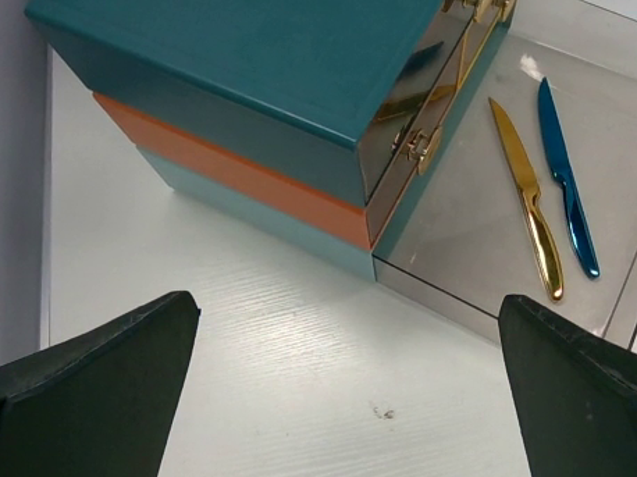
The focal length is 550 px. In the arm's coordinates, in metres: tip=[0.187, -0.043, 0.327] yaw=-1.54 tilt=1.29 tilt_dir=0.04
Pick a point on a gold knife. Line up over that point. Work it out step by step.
Gold knife: pixel (526, 178)
Going straight down, the gripper lands at: (384, 417)
Gap right in the picture ≈ 0.137 m
Gap up in the picture ≈ 0.214 m
Picture right, in the arm's axes = (cos(yaw), sin(yaw)) = (cos(-1.54), sin(-1.54)) = (0.031, -1.000)
Picture up, in the arm's axes = (-sin(yaw), cos(yaw)) = (1.000, 0.031)
Move = gap right × picture right + gap up × picture up = 0.137 × (0.031, -1.000) + 0.214 × (1.000, 0.031) = (0.218, -0.130) m
Goal = tip + move = (0.187, -0.043) + (0.218, -0.130) = (0.405, -0.173) m
Length of the move = √(0.218² + (-0.130)²) = 0.254 m
Lined up already (within 0.02 m)? 0.254 ≥ 0.02, so no
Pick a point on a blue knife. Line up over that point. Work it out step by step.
Blue knife: pixel (554, 139)
Going straight down, the gripper lands at: (384, 417)
Gap right in the picture ≈ 0.168 m
Gap up in the picture ≈ 0.256 m
Picture right, in the arm's axes = (cos(yaw), sin(yaw)) = (cos(-1.54), sin(-1.54)) = (0.031, -1.000)
Picture up, in the arm's axes = (-sin(yaw), cos(yaw)) = (1.000, 0.031)
Move = gap right × picture right + gap up × picture up = 0.168 × (0.031, -1.000) + 0.256 × (1.000, 0.031) = (0.261, -0.160) m
Goal = tip + move = (0.187, -0.043) + (0.261, -0.160) = (0.448, -0.203) m
Length of the move = √(0.261² + (-0.160)²) = 0.306 m
Lined up already (within 0.02 m)? 0.306 ≥ 0.02, so no
